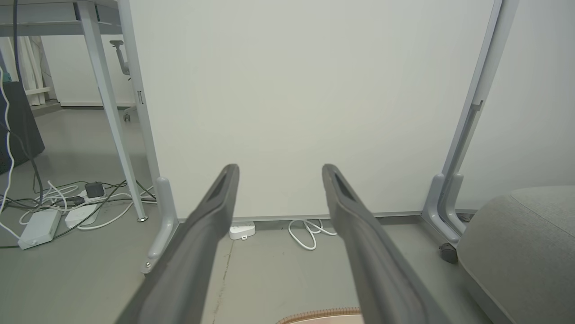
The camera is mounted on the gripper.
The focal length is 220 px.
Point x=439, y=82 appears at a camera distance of 64.9 cm.
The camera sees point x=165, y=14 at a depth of 52.8 cm.
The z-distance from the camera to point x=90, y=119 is 226.2 cm.
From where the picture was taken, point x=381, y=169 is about 75.3 cm away.
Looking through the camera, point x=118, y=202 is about 96.6 cm away.
